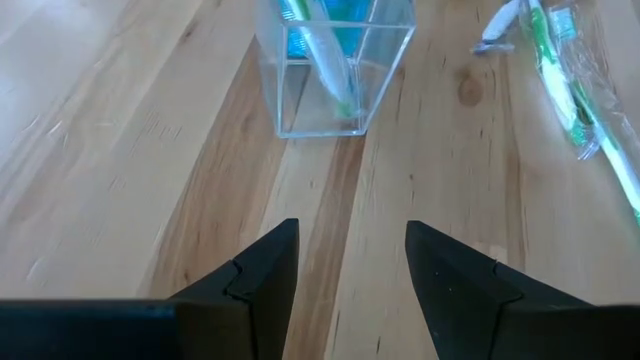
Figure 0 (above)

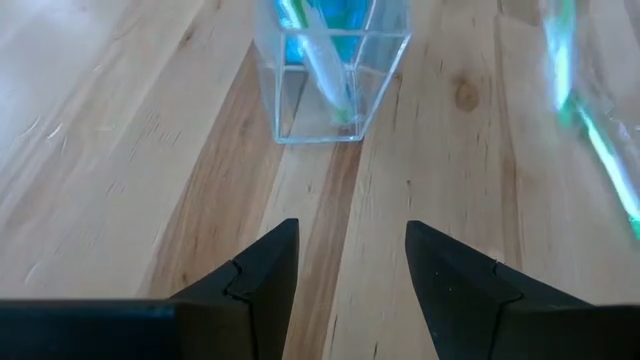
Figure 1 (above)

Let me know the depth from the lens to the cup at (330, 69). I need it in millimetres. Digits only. 165
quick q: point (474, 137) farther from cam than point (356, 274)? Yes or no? yes
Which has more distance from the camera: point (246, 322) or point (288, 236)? point (288, 236)
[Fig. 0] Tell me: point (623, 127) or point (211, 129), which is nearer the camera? point (211, 129)
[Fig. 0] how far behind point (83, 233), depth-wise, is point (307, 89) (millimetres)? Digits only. 55
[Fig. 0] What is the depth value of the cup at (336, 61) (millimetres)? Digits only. 163
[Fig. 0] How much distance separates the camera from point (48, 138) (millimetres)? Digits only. 171
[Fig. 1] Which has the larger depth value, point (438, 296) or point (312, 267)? point (312, 267)
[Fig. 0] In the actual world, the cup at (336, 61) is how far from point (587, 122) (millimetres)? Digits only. 184
